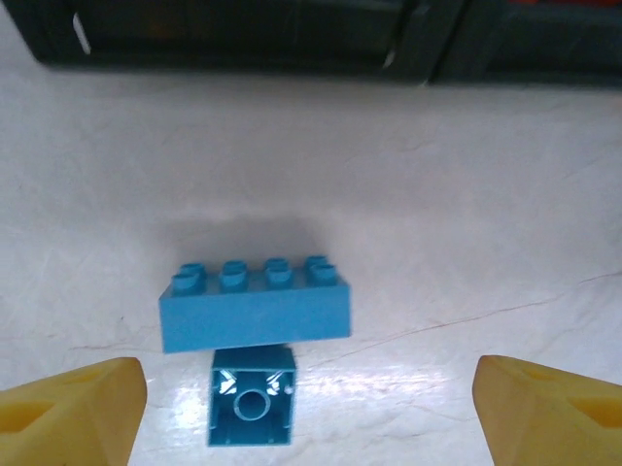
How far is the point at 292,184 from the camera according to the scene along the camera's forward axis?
0.15m

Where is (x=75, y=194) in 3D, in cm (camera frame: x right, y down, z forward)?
(-8.7, -1.5, 14.3)

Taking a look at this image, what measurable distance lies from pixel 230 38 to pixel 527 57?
95mm

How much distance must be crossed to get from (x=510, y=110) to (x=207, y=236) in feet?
0.46

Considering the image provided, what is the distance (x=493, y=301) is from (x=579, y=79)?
3.78 inches

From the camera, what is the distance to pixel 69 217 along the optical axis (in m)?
0.14

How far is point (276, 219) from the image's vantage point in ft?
0.51

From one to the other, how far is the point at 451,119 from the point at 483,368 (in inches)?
4.30

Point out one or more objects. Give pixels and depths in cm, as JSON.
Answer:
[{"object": "small blue brick", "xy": [251, 409], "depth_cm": 14.4}]

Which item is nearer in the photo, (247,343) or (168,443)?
(247,343)

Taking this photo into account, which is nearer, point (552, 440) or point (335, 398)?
point (552, 440)

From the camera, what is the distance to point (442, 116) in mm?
159

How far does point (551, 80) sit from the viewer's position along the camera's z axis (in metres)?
0.13

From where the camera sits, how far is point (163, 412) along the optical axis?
16.0 centimetres

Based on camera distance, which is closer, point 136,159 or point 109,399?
point 109,399

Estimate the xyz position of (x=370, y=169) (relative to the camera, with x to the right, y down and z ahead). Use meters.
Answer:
(0.027, -0.027, 0.158)

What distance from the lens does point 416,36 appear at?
0.361ft

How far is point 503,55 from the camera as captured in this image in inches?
4.79
